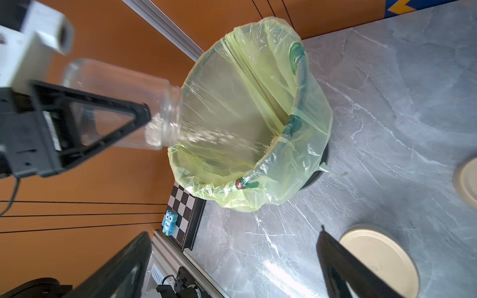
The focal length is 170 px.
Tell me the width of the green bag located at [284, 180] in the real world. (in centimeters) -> The width across the green bag located at [284, 180] works out to 23.7 centimeters.
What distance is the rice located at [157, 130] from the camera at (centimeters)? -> The distance from the camera to the rice located at [157, 130] comes out to 19.6 centimeters.
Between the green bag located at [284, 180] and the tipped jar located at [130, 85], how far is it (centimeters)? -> In the real scene, the tipped jar located at [130, 85] and the green bag located at [284, 180] are separated by 19.2 centimeters, point to point.
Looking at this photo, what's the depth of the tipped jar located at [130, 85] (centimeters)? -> The distance between the lens and the tipped jar located at [130, 85] is 18.1 centimeters.
